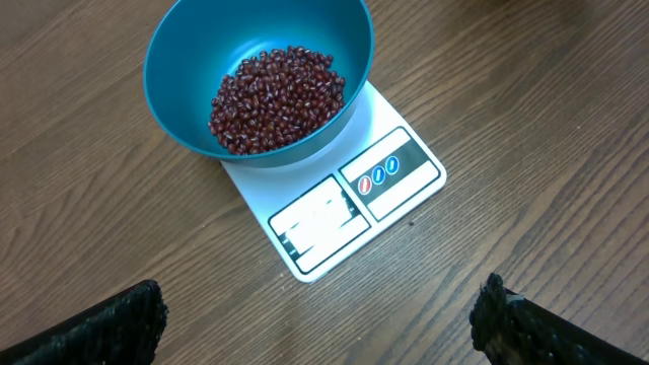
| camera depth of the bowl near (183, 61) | 26.7 centimeters |
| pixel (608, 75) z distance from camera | 29.4 centimeters |
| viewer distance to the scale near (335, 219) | 27.0 centimeters |
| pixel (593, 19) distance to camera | 31.4 centimeters |
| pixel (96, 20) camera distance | 40.9 centimeters |
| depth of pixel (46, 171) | 34.6 centimeters |
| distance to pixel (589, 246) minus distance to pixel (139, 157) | -8.2 centimeters |
